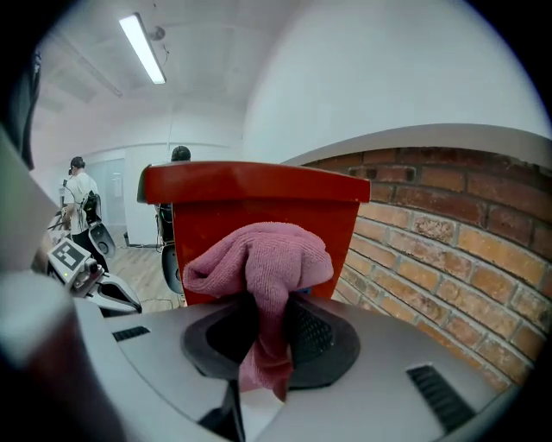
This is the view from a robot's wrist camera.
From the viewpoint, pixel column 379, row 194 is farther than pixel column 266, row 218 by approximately 21.5cm.
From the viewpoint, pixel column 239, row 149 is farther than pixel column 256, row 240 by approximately 199.2cm.
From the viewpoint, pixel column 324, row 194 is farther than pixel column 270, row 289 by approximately 2.7cm.
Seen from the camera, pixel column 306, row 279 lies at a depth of 9.3cm.
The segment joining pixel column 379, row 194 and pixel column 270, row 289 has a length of 41.4cm.
